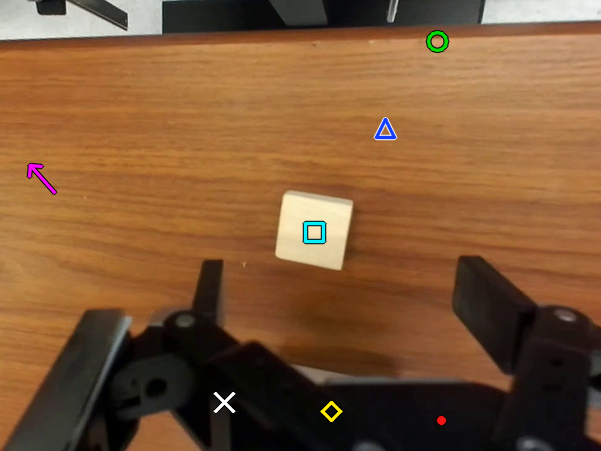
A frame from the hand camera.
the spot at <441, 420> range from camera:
89 mm
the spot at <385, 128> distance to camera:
213 mm
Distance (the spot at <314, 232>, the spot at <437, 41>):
99 mm
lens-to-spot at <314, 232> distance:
216 mm
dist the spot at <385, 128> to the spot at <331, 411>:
158 mm
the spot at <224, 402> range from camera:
93 mm
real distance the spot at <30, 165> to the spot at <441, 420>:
244 mm
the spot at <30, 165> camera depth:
243 mm
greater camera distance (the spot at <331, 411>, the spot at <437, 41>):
the spot at <437, 41>
